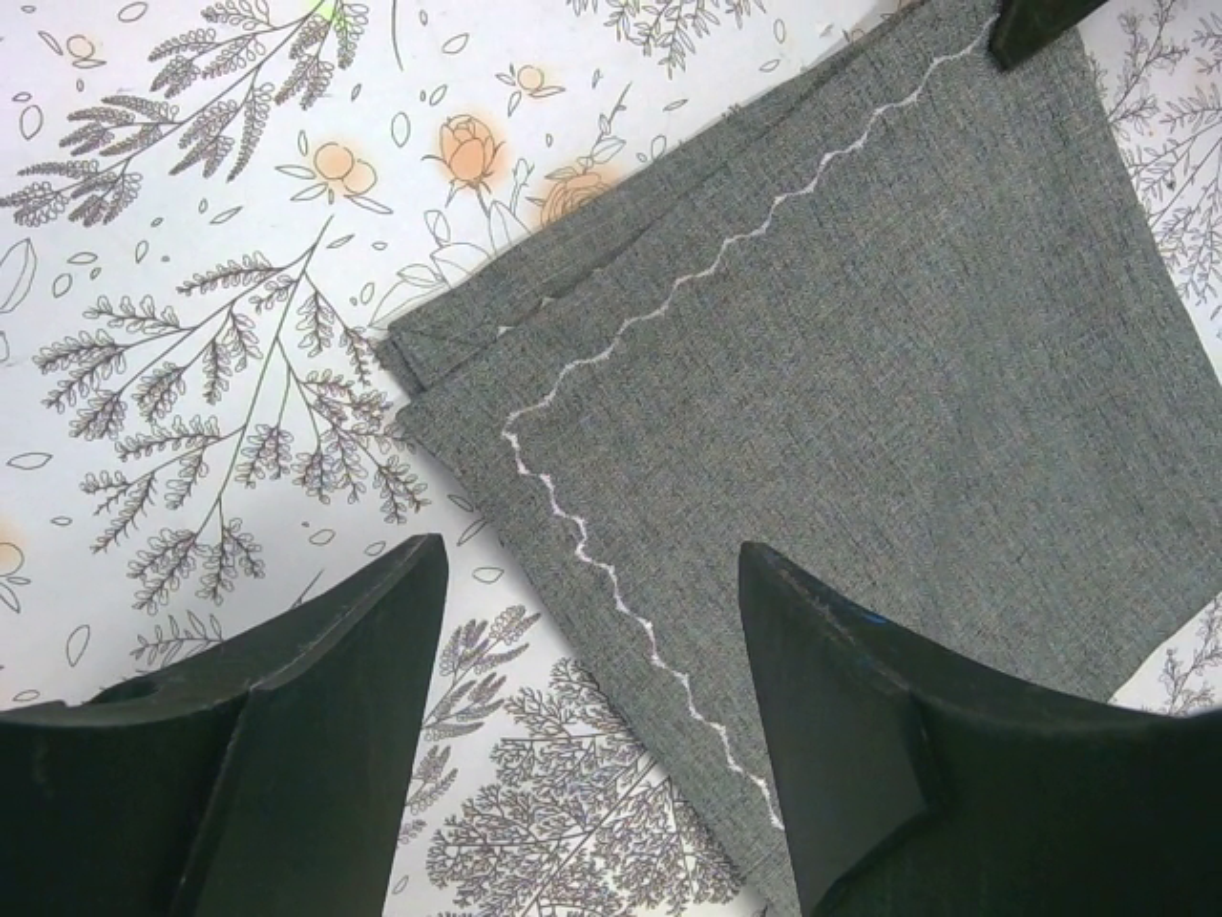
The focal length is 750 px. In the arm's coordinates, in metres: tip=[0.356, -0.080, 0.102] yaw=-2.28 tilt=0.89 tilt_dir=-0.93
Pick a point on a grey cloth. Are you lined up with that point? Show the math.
Grey cloth: pixel (930, 383)
Spot straight below the gripper: (522, 519)
Gap right in the image ≈ 0.145 m
Gap up in the image ≈ 0.046 m
Image right, in the arm's axes = (cos(yaw), sin(yaw)) = (cos(-2.28), sin(-2.28)) = (-0.651, -0.759)
Image up, in the arm's axes = (-sin(yaw), cos(yaw)) = (0.759, -0.651)
Move = gap right * image right + gap up * image up = 0.145 * (-0.651, -0.759) + 0.046 * (0.759, -0.651) = (-0.059, -0.140) m
New position = tip + move = (0.356, -0.080) + (-0.059, -0.140) = (0.297, -0.220) m
Distance to move = sqrt((-0.059)^2 + (-0.140)^2) = 0.152 m
Lined up (within 0.02 m)? 0.152 >= 0.02, so no
